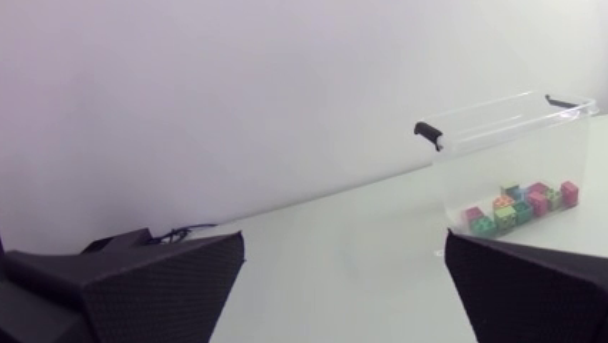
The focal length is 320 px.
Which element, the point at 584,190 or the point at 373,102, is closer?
the point at 584,190

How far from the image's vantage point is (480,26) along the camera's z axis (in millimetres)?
695

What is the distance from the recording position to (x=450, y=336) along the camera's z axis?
304mm

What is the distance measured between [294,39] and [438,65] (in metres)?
0.365

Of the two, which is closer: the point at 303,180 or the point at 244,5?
the point at 244,5

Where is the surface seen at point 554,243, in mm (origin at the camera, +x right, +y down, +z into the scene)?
(355, 110, 356)

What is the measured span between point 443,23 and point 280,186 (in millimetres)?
592

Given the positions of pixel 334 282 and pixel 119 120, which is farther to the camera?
pixel 119 120

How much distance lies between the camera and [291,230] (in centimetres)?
69.9

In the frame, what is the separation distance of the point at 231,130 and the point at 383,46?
1.394 ft

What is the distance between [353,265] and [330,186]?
34.5 cm

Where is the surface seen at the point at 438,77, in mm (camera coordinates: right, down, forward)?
(337, -236, 741)

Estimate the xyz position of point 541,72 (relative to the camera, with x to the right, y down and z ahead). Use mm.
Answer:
(686, -288, 724)

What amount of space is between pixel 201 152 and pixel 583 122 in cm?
81.5

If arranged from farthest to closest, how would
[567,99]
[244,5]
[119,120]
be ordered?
[119,120], [244,5], [567,99]

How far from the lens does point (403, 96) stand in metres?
0.758

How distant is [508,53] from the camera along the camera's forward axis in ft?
2.340

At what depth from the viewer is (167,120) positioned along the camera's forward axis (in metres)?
0.783

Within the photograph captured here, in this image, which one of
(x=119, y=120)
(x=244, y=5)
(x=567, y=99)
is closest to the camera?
(x=567, y=99)

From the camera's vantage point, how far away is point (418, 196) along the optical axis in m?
0.656

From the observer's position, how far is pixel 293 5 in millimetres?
695

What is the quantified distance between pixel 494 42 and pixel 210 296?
0.901m

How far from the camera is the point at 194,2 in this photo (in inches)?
27.25
